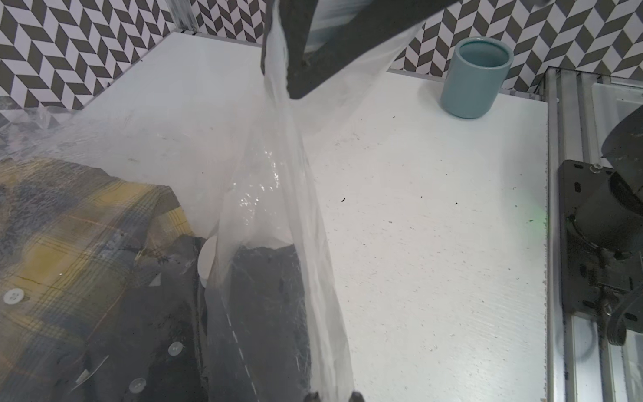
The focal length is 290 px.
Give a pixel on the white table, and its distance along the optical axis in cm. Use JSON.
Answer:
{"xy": [439, 225], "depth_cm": 33.2}

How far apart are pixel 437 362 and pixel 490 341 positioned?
0.054 meters

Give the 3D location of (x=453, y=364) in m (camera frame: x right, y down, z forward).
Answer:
(0.116, 0.136, 0.253)

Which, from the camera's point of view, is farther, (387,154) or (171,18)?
(171,18)

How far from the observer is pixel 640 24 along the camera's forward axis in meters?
0.445

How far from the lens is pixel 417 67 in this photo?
56.0cm

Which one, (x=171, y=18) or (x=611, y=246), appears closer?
(x=611, y=246)

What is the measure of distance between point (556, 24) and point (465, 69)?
204 mm

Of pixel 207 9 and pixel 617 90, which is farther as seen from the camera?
pixel 207 9

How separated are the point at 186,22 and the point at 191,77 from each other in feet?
0.742

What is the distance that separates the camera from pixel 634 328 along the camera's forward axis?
0.862 feet

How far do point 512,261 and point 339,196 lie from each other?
0.629ft

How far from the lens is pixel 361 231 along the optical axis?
328 millimetres

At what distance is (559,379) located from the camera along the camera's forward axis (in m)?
0.247

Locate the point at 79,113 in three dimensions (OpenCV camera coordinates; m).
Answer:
(-0.396, -0.133, 0.470)

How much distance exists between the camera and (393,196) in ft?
1.164

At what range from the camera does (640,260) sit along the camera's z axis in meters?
0.292

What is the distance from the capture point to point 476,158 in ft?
1.273
